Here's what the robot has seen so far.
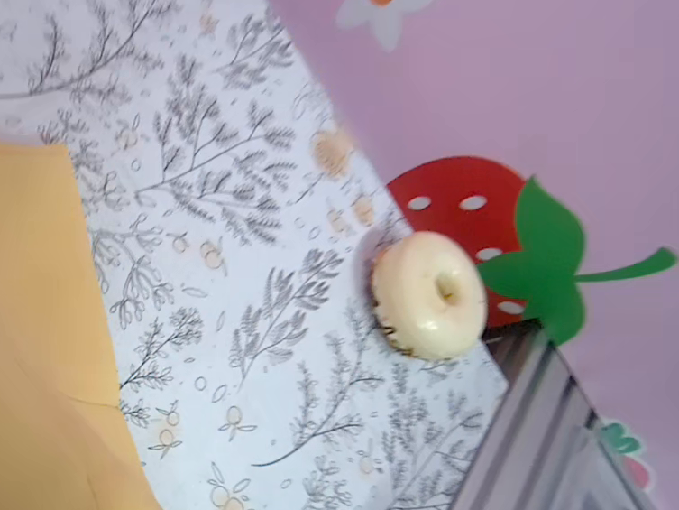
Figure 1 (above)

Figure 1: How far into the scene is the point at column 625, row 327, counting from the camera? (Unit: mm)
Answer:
480
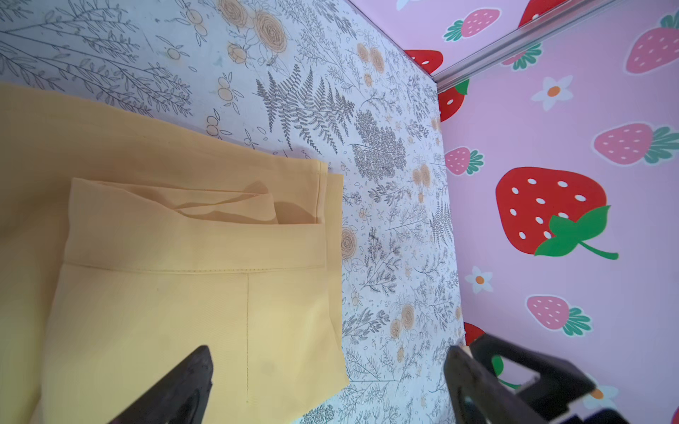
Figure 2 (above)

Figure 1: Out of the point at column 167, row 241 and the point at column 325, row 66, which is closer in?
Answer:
point at column 167, row 241
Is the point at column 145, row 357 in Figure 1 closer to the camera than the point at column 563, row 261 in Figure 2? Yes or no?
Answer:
yes
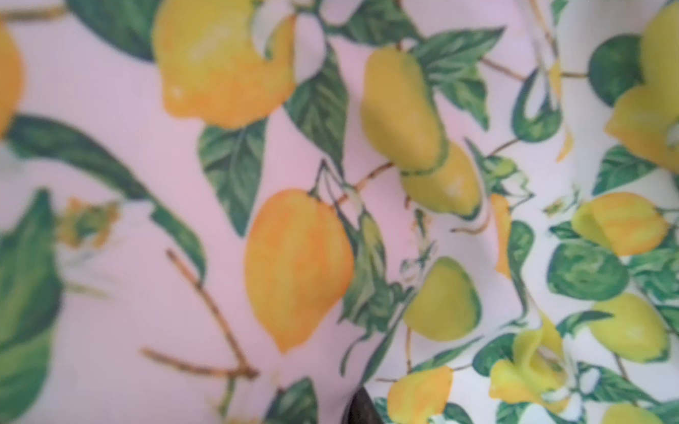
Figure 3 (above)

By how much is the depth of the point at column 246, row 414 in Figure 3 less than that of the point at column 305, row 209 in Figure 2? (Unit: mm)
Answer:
187
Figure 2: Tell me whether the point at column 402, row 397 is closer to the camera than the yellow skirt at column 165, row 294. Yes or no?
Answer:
no
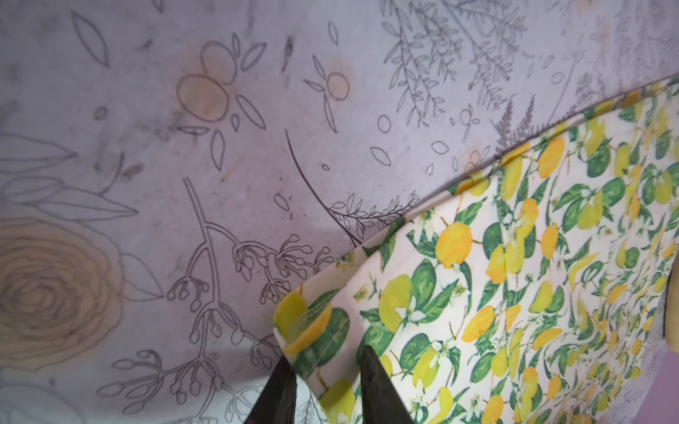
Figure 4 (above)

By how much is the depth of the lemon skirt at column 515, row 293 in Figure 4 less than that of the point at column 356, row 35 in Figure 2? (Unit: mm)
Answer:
211
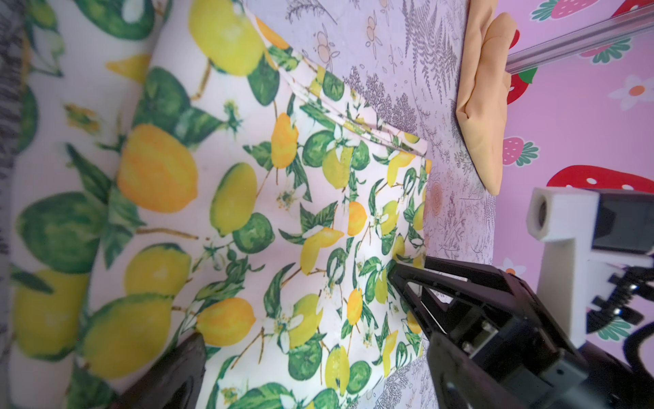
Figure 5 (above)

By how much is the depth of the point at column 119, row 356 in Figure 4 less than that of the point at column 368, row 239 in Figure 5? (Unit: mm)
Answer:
93
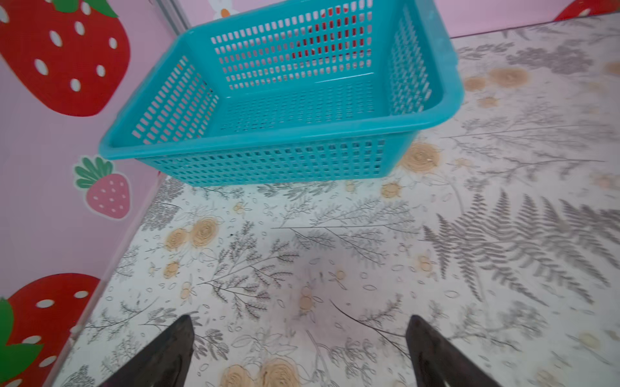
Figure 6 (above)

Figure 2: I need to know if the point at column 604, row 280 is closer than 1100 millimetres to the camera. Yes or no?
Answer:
yes
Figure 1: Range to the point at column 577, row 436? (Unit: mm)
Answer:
492
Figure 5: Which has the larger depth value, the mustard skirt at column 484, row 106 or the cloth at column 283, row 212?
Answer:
mustard skirt
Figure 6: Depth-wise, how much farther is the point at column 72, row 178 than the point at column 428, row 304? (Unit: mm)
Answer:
106
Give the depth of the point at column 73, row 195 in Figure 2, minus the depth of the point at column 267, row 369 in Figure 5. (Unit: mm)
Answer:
31
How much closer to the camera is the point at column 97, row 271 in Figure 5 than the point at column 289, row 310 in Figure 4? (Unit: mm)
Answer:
23
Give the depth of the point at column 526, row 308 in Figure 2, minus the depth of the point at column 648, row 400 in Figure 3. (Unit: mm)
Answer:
367
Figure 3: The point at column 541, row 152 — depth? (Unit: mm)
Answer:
105
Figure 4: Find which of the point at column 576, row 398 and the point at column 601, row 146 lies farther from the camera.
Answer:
point at column 576, row 398
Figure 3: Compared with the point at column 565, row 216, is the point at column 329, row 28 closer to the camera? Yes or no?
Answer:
yes
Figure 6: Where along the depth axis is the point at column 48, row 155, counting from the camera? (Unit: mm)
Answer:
268
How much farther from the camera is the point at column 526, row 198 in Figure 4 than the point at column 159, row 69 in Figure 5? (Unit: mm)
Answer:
70
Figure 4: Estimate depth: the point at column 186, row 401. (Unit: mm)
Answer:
83
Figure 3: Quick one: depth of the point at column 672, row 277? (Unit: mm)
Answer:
128
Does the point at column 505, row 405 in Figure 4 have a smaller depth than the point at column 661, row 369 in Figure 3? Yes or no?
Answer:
no
